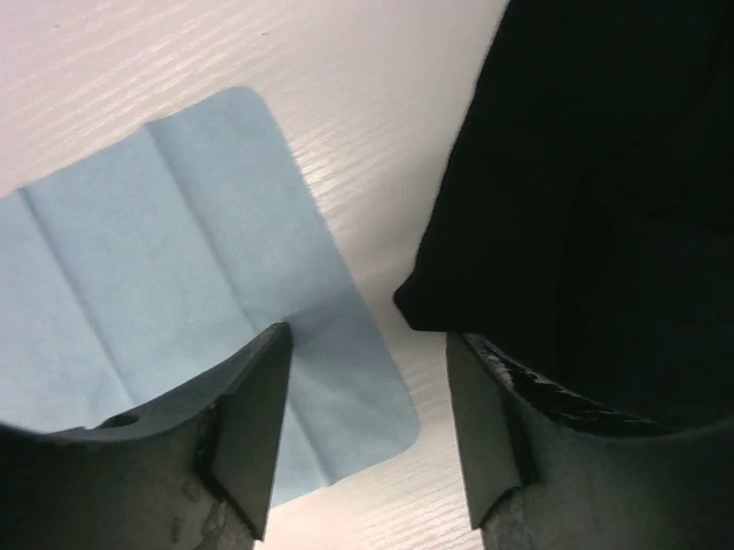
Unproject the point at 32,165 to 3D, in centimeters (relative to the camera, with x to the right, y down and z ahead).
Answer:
(-10.9, -3.5, 14.1)

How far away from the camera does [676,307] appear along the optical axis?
119mm

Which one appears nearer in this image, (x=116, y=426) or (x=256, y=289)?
(x=116, y=426)

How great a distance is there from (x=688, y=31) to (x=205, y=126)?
13.7 centimetres

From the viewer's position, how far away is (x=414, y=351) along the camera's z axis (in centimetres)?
15.2

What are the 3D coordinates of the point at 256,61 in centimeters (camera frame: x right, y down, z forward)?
(-3.7, -6.6, 13.8)

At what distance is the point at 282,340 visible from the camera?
0.422 ft

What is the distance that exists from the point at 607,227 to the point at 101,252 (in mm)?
155

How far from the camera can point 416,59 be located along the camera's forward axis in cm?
13.8

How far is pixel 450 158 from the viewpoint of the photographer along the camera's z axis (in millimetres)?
138

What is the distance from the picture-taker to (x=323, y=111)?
0.461ft

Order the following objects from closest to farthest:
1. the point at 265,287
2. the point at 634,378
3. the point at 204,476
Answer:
1. the point at 204,476
2. the point at 634,378
3. the point at 265,287

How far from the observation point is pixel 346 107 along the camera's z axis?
0.140 meters

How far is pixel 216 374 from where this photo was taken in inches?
3.87

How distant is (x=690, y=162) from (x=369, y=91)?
9.3 centimetres

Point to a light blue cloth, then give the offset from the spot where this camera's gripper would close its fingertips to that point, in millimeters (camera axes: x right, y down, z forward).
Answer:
(172, 264), offset (-64, -22, -3)

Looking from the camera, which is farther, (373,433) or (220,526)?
(373,433)

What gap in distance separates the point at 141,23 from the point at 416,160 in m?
0.095

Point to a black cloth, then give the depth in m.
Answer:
(596,206), 0.123 m
